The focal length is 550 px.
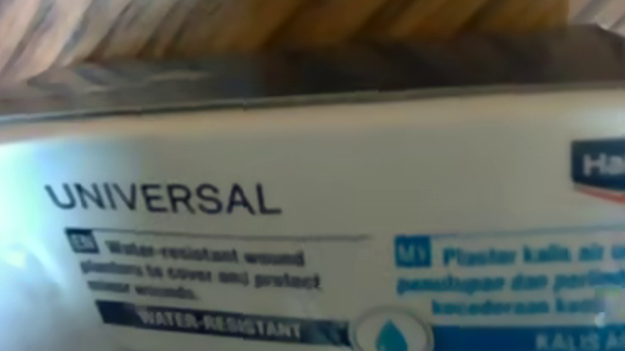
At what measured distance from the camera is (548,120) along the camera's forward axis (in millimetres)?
42

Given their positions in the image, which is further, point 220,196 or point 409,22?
point 409,22

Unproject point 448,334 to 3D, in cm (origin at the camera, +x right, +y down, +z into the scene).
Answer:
(1.3, 1.5, 5.3)

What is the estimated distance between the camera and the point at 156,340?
60 mm

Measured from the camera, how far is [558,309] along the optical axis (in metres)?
0.050

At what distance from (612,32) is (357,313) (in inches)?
2.14

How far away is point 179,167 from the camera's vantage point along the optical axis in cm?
5.0

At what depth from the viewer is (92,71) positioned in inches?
3.01

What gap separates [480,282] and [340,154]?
0.058ft

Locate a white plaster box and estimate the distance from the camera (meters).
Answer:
[352,277], 0.052 meters

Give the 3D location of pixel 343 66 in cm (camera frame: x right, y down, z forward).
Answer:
(0.4, -1.3, 6.2)

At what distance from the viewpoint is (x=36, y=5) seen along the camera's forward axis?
80 mm

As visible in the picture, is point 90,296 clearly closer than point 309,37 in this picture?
Yes

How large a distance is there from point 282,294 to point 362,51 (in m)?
0.035

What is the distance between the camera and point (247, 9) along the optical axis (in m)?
0.078

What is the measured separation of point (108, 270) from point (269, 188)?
2.1 cm

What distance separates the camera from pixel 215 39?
0.080 m

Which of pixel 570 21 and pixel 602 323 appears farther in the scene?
pixel 570 21
